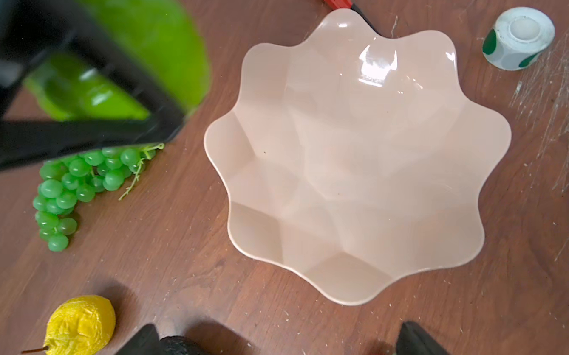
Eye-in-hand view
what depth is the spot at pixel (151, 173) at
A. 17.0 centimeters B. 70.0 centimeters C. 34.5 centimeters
C
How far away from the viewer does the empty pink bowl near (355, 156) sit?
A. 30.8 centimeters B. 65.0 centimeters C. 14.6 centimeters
A
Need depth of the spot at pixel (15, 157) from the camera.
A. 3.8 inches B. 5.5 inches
A
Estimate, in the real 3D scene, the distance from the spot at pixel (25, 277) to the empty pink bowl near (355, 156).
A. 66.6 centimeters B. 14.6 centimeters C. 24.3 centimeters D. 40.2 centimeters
D
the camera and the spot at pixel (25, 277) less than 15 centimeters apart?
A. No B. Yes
A
